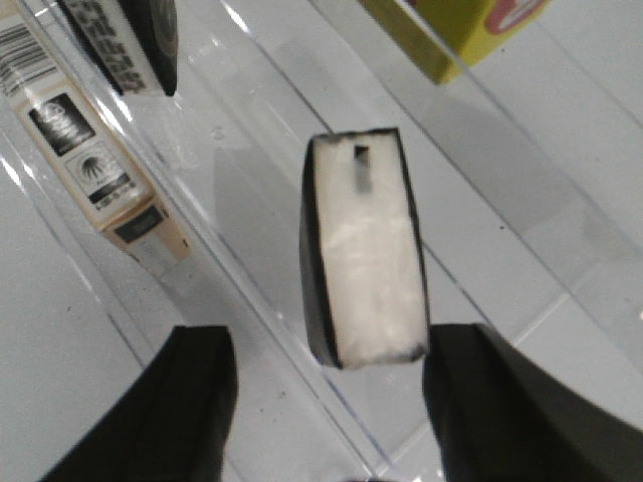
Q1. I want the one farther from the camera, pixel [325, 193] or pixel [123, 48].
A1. pixel [123, 48]

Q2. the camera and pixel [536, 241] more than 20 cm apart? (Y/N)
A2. Y.

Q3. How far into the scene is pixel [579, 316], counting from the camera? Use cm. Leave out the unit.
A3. 27.5

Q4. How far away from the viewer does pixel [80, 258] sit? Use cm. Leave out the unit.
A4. 25.7

